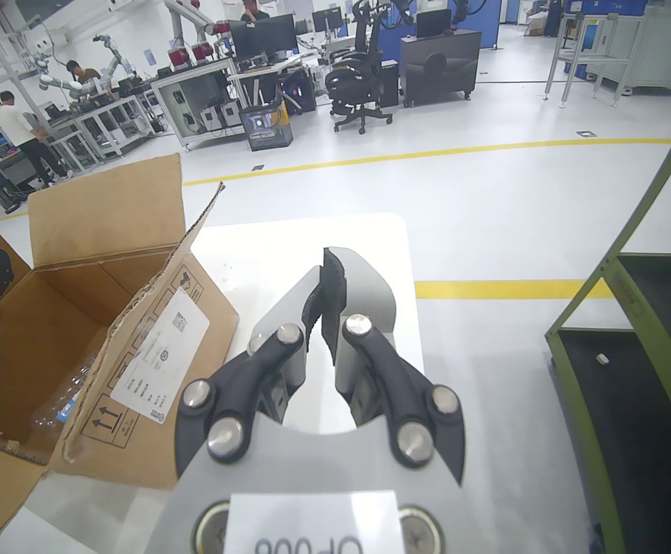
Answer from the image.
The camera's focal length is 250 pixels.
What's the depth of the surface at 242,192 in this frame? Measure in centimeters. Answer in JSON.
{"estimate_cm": 219.0}

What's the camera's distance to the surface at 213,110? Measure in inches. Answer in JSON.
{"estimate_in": 125.1}

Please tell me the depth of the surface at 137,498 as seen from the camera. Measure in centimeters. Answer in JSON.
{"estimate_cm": 25.6}

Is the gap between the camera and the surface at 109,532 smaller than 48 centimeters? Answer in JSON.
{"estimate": true}

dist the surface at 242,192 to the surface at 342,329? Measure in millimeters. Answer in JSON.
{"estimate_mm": 2329}

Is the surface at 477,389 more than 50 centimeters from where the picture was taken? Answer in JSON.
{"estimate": true}

